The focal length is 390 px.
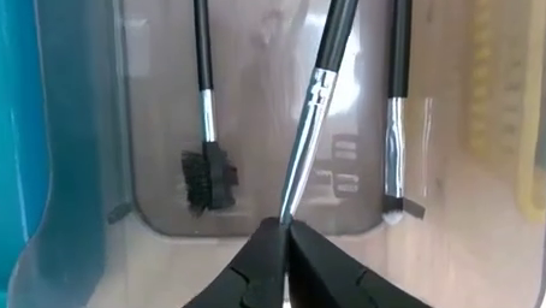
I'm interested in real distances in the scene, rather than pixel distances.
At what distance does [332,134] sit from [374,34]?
0.046 metres

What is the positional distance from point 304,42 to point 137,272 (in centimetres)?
13.0

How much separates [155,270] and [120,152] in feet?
0.189

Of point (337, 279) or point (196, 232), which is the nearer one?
point (337, 279)

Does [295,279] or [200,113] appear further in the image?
[200,113]

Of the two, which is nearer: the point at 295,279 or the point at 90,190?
the point at 295,279

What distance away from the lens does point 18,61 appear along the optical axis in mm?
169

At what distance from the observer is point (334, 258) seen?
0.259ft

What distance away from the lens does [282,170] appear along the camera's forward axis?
0.176 meters

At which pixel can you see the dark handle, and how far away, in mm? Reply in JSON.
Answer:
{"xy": [346, 4], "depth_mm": 99}

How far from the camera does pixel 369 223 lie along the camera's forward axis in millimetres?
180

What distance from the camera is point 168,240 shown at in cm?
17.8

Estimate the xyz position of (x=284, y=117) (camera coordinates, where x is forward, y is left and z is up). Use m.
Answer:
(0.174, -0.005, 0.016)

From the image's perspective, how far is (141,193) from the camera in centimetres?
17.4

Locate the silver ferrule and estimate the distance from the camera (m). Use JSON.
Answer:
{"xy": [303, 147], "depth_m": 0.101}

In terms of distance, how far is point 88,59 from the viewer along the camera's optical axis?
16.7 centimetres

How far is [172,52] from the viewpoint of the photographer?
169 millimetres

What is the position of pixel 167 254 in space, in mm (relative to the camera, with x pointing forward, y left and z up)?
(179, 49, -47)

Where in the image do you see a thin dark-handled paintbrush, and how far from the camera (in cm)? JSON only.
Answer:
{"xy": [332, 39], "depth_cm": 9.9}

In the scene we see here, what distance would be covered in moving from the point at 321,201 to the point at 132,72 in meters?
0.101
